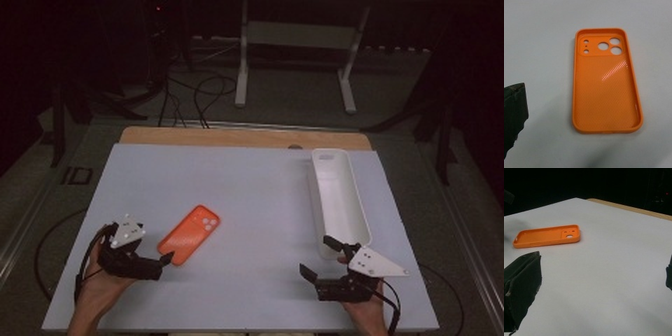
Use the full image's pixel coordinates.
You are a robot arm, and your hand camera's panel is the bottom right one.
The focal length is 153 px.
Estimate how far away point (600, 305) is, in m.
0.20
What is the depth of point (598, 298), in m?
0.21
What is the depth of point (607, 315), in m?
0.19
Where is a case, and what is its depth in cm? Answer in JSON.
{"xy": [547, 237], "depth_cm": 37.5}
